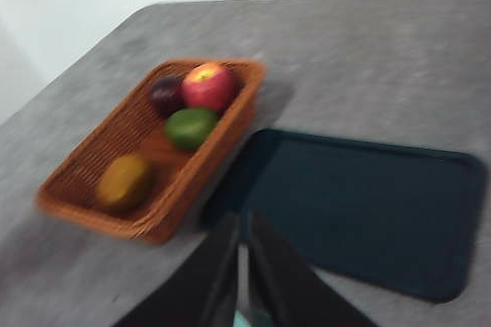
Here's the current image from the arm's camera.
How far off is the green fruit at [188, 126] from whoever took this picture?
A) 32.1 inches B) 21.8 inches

B) 21.8 inches

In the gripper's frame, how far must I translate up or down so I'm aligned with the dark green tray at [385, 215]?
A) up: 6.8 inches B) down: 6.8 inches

B) down: 6.8 inches

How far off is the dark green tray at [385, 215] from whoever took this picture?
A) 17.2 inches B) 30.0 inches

A) 17.2 inches

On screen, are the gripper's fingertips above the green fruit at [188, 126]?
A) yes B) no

B) no

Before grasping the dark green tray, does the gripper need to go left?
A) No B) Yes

A) No

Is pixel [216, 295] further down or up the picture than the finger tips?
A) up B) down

B) down

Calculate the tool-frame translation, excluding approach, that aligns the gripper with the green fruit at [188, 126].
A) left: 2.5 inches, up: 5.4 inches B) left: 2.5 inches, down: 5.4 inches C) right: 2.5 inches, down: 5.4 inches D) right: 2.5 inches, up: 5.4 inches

B) left: 2.5 inches, down: 5.4 inches

